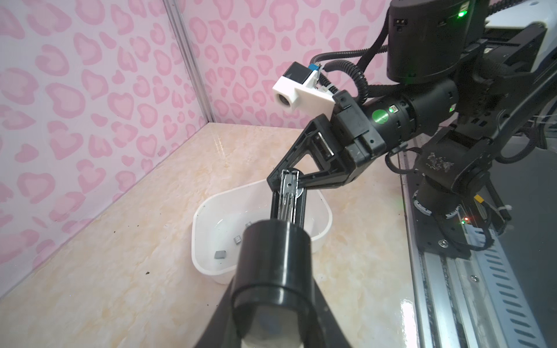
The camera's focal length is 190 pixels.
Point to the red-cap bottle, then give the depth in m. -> I can't see the red-cap bottle here.
Estimate how far from the lens the white tub is. (Unit: m) Use a full sentence. -> The z-distance from the camera to the white tub is 0.380 metres.
Does the surface at (176, 210) appear deeper in the image than the surface at (154, 159)? -> no
